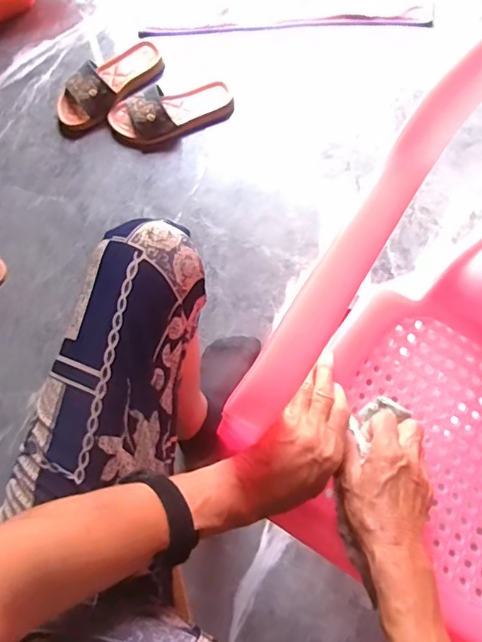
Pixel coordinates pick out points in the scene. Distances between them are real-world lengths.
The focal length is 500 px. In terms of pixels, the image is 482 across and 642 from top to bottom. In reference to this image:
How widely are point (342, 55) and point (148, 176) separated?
1.456 feet

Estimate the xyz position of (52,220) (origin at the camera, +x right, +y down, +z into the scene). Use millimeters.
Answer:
(-329, -175, 866)

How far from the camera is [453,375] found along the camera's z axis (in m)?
0.529

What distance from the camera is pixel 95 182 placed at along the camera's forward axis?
2.902 feet

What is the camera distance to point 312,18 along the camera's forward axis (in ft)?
3.185

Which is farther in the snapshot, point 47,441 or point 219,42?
point 219,42

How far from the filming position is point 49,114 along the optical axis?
891 mm

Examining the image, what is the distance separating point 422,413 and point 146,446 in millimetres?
279

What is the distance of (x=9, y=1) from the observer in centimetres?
92.1

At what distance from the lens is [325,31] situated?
3.124 feet

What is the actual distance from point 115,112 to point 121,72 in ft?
0.310

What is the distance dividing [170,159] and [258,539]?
64.0cm

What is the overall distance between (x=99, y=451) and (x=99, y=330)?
0.098 meters

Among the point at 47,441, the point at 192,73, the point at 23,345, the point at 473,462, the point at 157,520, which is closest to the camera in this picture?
the point at 157,520

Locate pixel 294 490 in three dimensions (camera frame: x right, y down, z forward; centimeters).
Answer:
(4.4, 14.0, 42.7)

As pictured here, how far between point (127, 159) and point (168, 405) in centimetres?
58.2

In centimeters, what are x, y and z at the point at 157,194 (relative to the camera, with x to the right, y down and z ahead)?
(-14.7, -22.3, 87.5)

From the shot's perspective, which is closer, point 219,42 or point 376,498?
point 376,498

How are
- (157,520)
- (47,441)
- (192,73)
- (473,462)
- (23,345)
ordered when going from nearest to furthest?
(157,520), (47,441), (473,462), (23,345), (192,73)

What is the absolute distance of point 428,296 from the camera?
0.523 metres

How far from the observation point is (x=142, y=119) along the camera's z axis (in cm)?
85.9

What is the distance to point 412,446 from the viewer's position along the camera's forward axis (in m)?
0.457
